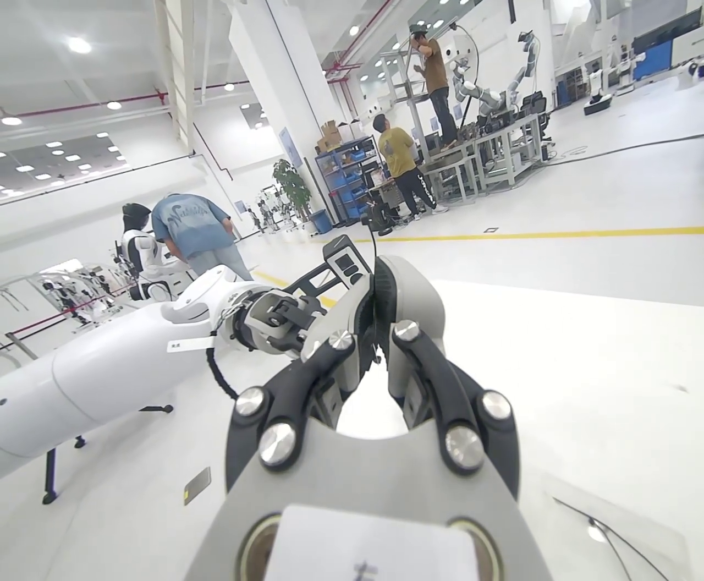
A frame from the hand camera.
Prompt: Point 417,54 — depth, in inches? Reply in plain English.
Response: The camera sees point 417,54 at a depth of 138.5 inches.

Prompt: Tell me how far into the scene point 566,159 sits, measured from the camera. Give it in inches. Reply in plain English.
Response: In camera coordinates, point 566,159 has a depth of 145.4 inches.

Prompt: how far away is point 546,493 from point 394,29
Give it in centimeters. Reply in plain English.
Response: Straight-line distance, point 394,29 to point 546,493: 798.7 centimeters.

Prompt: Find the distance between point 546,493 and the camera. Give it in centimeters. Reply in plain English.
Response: Point 546,493 sits 27.3 centimeters from the camera.

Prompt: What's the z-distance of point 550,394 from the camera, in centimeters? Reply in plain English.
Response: The distance from the camera to point 550,394 is 36.1 centimeters.

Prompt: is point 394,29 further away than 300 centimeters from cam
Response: yes

